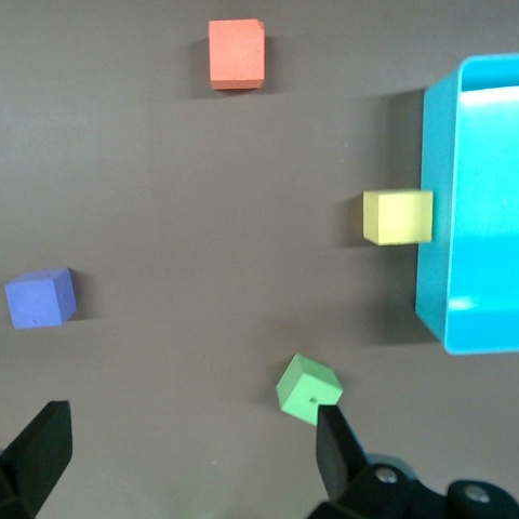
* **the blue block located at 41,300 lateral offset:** left: 21.4 cm
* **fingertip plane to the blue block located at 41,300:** 35.4 cm
